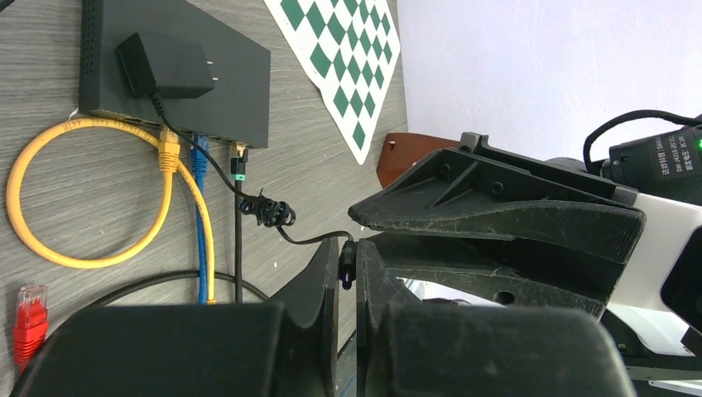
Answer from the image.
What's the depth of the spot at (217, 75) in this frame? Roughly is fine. About 0.30m
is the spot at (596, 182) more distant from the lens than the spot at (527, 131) No
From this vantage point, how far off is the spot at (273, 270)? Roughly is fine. About 0.40m
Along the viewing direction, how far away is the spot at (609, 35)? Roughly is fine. About 0.64m
